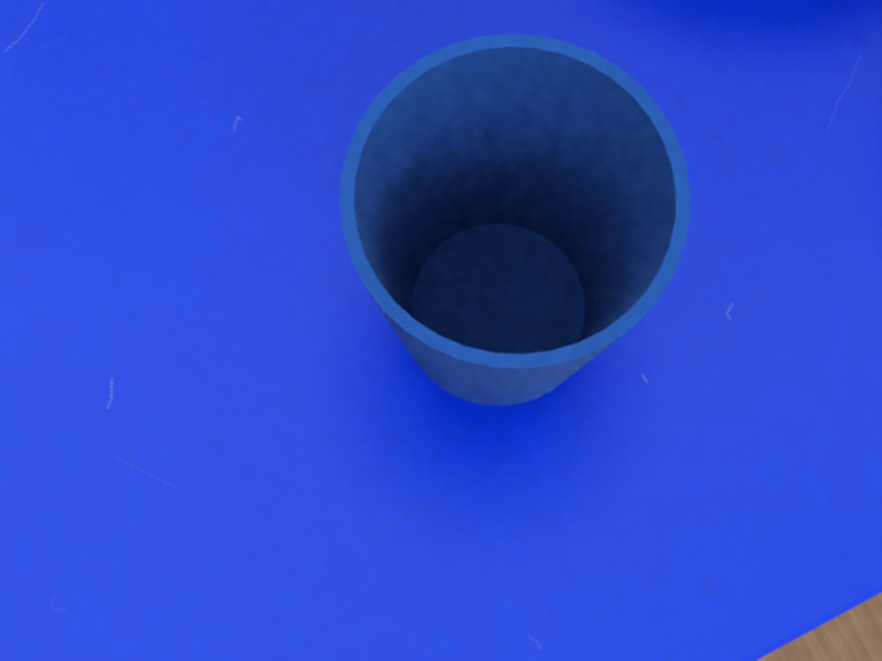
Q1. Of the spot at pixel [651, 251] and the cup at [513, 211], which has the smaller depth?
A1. spot at pixel [651, 251]

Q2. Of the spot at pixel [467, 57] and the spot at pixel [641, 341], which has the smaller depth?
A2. spot at pixel [467, 57]

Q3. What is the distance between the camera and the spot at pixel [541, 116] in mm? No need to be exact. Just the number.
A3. 387

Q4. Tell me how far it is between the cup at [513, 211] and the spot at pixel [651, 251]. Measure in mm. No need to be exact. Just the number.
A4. 76

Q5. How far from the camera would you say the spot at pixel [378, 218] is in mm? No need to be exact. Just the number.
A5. 382

